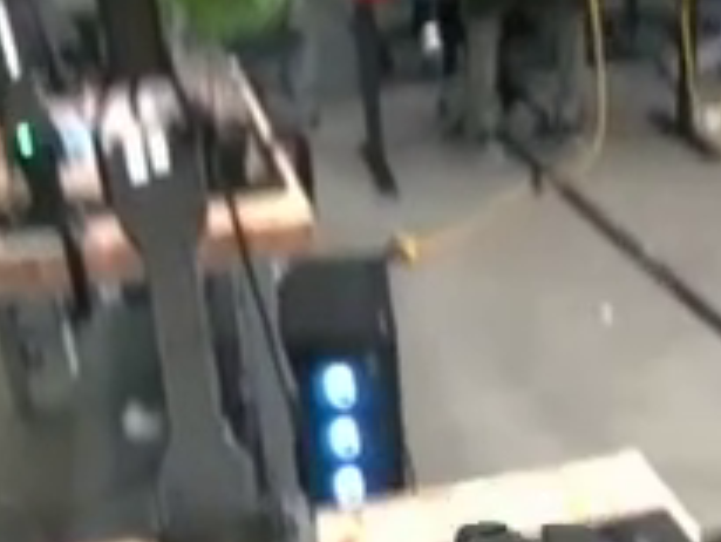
Input: 12 metres — is the spot at column 575, row 110 closer than that to the camera?
(A) Yes (B) No
Output: (A) Yes
Input: Looking at this photo, would you say the spot at column 624, row 434 is nearer to the camera than the spot at column 26, row 286?
(A) No (B) Yes
Output: (A) No
Input: How far is the spot at column 26, row 286 to the spot at column 12, row 360?
(A) 2.2 metres (B) 1.3 metres (C) 3.6 metres (D) 0.8 metres
Output: (B) 1.3 metres
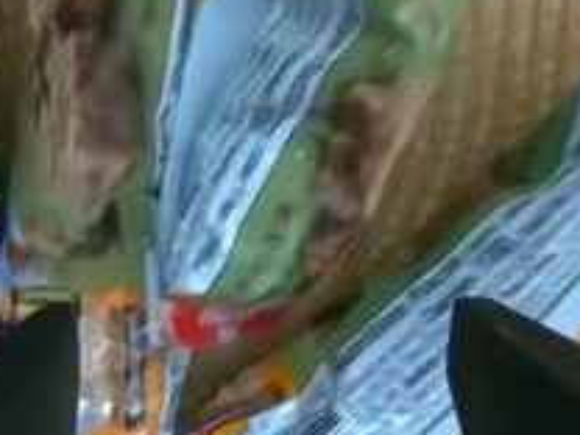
Input: 0.06 metres — is the spot at column 54, row 18 closer than that to the camera?
(A) No (B) Yes
Output: (A) No
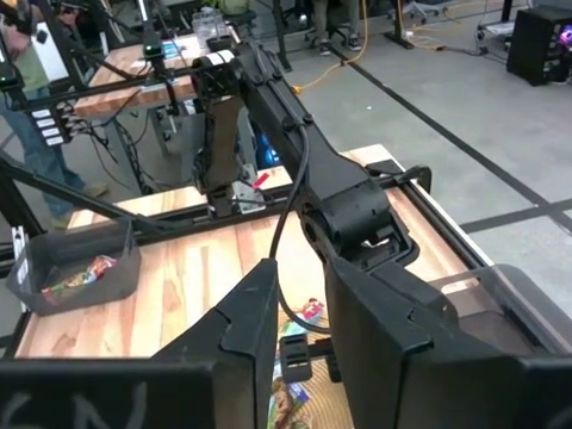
Input: 10 metres — is the spot at column 462, row 23 closer than that to the camera?
(A) Yes (B) No
Output: (A) Yes
